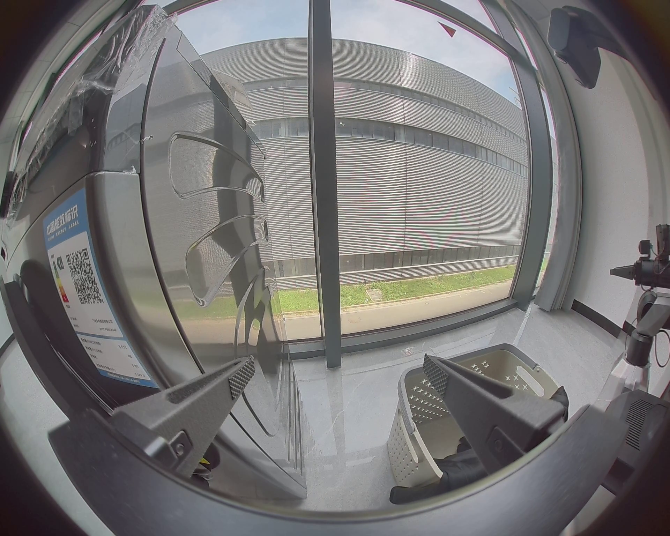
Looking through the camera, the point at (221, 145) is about 0.148 meters away.
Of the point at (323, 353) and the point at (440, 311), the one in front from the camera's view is the point at (323, 353).
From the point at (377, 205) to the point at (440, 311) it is 0.732 meters.
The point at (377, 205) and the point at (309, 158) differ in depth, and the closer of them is the point at (309, 158).
